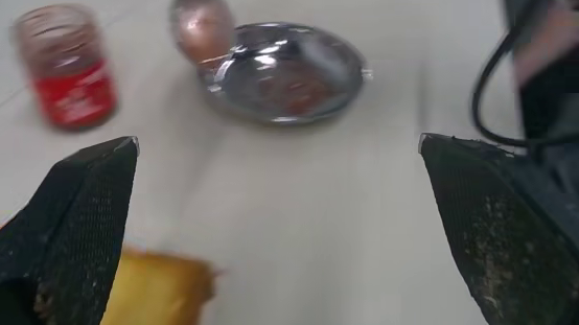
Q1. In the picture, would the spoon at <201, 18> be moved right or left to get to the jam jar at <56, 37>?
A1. left

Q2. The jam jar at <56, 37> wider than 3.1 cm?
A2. yep

